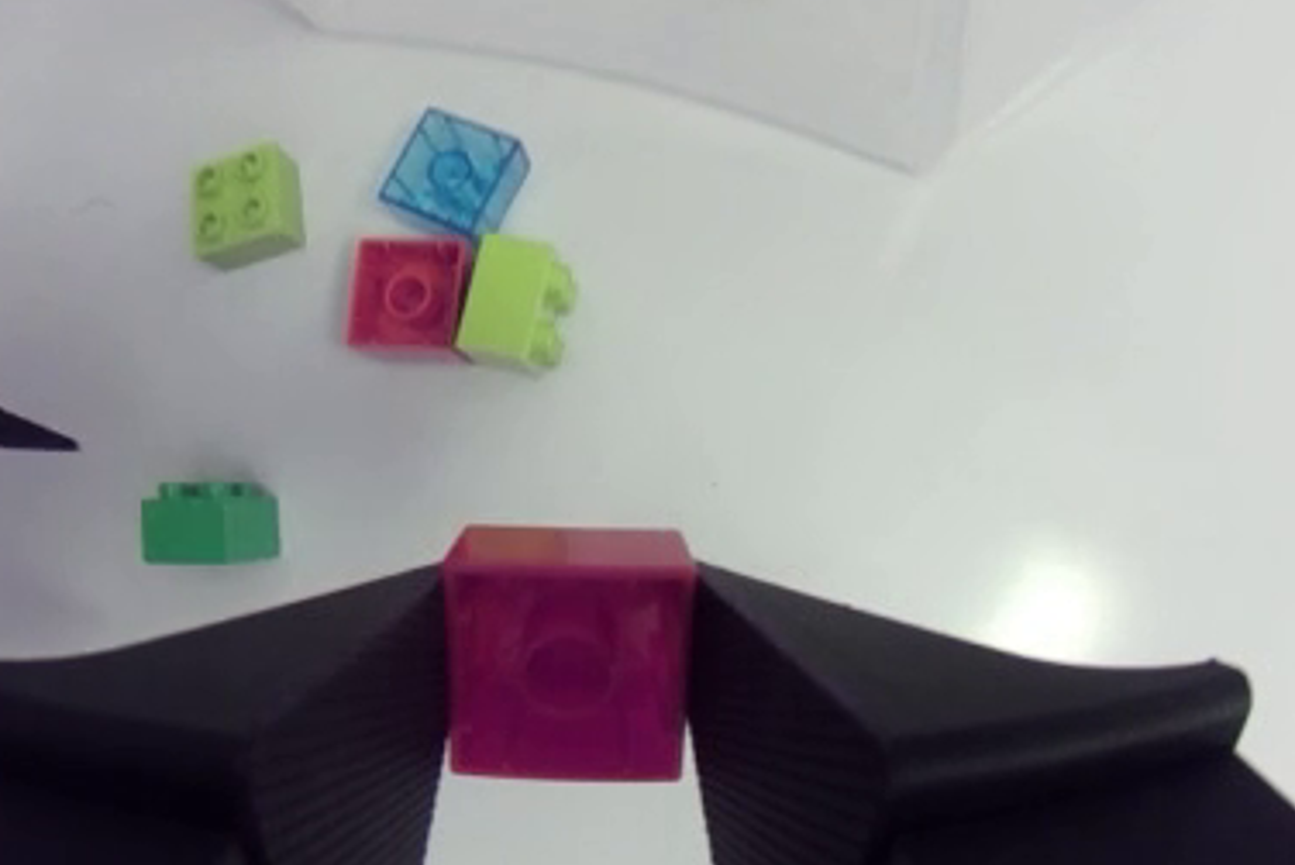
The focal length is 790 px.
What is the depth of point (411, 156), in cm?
21.9
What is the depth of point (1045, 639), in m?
0.197
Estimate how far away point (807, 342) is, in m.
0.219
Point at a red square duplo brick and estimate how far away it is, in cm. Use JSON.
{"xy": [408, 280], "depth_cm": 21.4}
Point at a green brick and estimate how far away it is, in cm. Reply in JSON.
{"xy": [246, 191], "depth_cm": 22.6}
